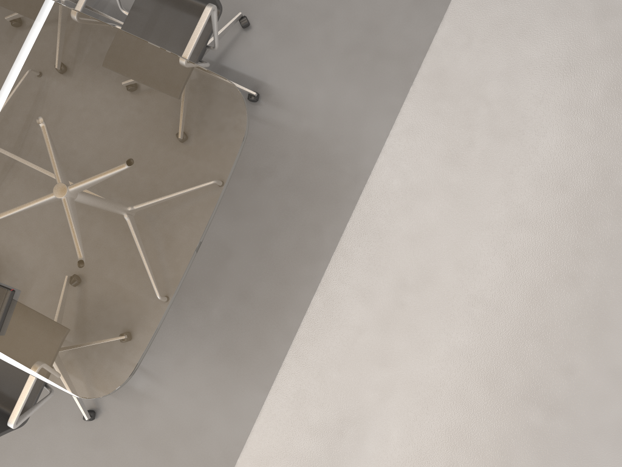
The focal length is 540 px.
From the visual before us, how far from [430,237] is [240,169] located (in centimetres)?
101

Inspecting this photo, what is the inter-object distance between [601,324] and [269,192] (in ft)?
5.46

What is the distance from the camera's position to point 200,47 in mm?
2398

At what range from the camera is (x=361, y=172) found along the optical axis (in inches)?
105

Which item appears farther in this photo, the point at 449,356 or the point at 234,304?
the point at 234,304

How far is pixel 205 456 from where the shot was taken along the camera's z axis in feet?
8.60

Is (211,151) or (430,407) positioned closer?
(211,151)

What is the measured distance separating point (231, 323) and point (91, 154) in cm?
105

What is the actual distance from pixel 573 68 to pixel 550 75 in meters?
0.11

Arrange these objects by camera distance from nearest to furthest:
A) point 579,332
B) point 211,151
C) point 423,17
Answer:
point 211,151 → point 579,332 → point 423,17

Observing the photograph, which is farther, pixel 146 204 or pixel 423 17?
pixel 423 17

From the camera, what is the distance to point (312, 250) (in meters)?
2.65

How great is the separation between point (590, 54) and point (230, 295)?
209 centimetres

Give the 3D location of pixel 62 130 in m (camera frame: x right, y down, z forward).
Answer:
(-0.98, -0.41, 2.13)

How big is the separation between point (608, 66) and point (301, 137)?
1.49 metres

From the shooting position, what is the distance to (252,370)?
8.63 ft

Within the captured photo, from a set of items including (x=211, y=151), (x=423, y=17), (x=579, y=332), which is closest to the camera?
(x=211, y=151)

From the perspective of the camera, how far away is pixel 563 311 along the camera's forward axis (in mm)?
2455

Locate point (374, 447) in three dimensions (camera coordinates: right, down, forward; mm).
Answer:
(296, 996, 2513)

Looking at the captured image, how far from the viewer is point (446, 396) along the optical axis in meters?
2.49

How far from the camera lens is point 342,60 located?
274 centimetres

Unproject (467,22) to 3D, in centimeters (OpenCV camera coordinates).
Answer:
(77, -104, 267)

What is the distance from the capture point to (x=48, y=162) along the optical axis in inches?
83.4
